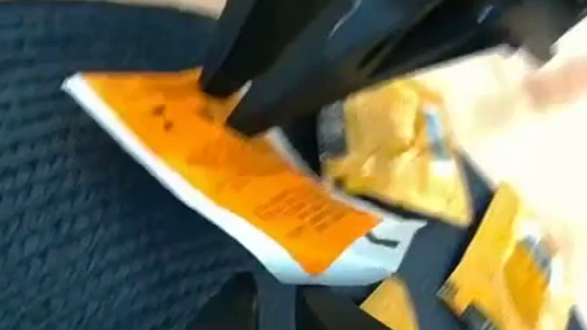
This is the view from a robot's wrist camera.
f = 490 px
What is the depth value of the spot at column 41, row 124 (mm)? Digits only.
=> 111
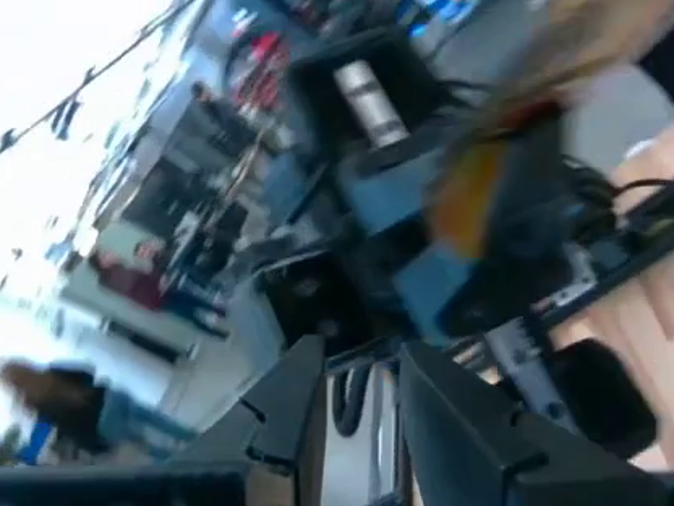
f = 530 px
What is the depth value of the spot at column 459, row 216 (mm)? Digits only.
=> 155
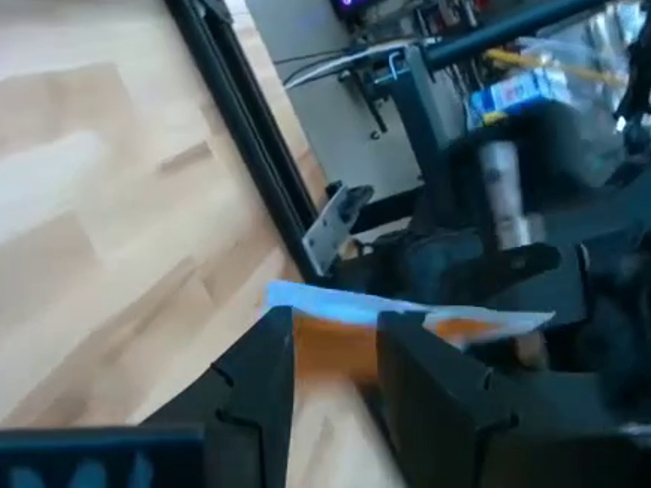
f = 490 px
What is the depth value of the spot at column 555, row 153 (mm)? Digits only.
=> 203
